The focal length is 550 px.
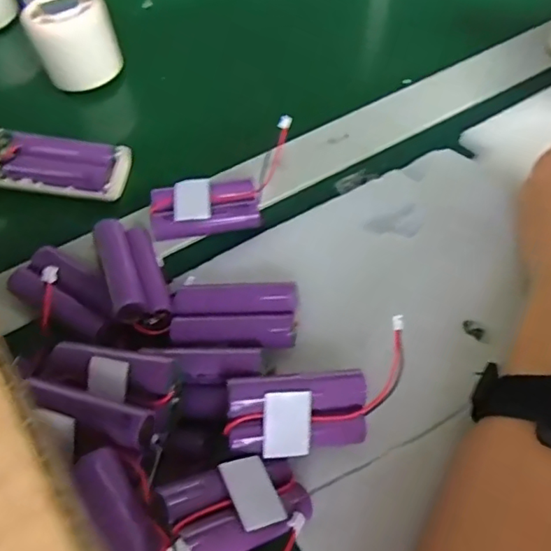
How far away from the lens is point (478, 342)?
302 millimetres

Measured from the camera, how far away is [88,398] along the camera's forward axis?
253 mm

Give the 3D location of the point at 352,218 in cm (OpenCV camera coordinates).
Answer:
(4.8, -3.6, 33.8)

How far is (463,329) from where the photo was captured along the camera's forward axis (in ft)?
1.003

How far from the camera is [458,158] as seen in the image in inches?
14.19

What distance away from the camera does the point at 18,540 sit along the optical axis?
91 mm

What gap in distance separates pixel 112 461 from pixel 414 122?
30.0 cm

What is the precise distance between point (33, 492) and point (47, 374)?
19.2cm

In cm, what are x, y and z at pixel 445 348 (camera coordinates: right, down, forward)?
(9.3, 4.0, 30.1)

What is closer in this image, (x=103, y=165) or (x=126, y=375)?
(x=126, y=375)

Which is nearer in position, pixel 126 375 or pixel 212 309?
pixel 126 375

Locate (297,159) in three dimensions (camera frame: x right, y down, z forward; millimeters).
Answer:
(15, -80, 376)

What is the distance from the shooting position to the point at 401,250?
327 mm

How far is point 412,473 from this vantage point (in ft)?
0.882

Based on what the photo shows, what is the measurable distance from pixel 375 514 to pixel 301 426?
0.179ft

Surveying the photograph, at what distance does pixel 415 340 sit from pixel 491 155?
5.82 inches

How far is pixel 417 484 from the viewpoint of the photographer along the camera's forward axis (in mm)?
266

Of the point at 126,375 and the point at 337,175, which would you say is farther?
the point at 337,175

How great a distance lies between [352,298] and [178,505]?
0.143 metres

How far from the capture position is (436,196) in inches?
13.68

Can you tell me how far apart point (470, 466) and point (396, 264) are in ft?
0.378

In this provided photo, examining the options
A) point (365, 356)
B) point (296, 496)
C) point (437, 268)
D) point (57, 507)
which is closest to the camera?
point (57, 507)

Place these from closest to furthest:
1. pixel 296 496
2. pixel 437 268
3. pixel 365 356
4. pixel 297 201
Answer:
pixel 296 496, pixel 365 356, pixel 437 268, pixel 297 201
